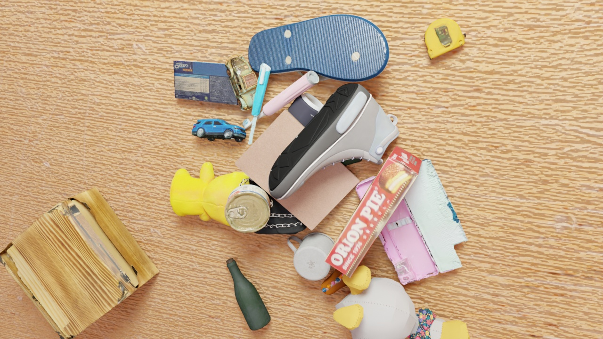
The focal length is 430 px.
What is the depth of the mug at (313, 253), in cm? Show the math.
Opposite edges: (314, 232), (314, 280)
Actual span ≈ 10.4 cm
Span in pixels = 280 - 232 = 48 px
Depth = focal length * actual span / span in pixels = 430 * 10.4 / 48 = 93.2 cm
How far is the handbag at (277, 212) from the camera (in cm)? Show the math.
Opposite edges: (243, 180), (301, 231)
Actual span ≈ 15.8 cm
Span in pixels = sqrt((301 - 243)^2 + (231 - 180)^2) = 77 px
Depth = focal length * actual span / span in pixels = 430 * 15.8 / 77 = 88.2 cm
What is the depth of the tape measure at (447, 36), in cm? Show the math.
Opposite edges: (427, 51), (465, 34)
Actual span ≈ 7.2 cm
Span in pixels = sqrt((465 - 427)^2 + (51 - 34)^2) = 42 px
Depth = focal length * actual span / span in pixels = 430 * 7.2 / 42 = 73.7 cm
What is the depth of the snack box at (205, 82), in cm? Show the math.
Opposite edges: (174, 80), (231, 85)
Actual span ≈ 12.1 cm
Span in pixels = sqrt((231 - 174)^2 + (85 - 80)^2) = 57 px
Depth = focal length * actual span / span in pixels = 430 * 12.1 / 57 = 91.3 cm
